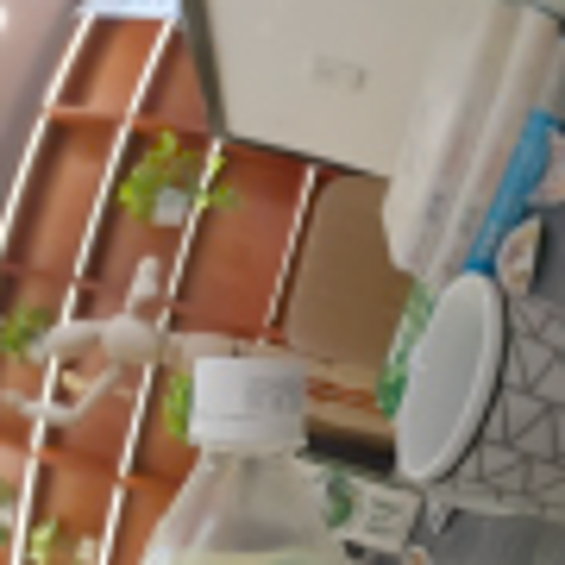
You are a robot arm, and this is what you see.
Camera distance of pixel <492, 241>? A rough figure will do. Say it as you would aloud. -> Thirty-nine centimetres.
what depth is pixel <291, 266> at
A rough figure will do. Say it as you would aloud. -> Two hundred forty-nine centimetres.
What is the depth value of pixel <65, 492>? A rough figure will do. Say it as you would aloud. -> Two hundred thirty-eight centimetres.
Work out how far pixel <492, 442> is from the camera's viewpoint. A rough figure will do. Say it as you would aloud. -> Sixteen centimetres.
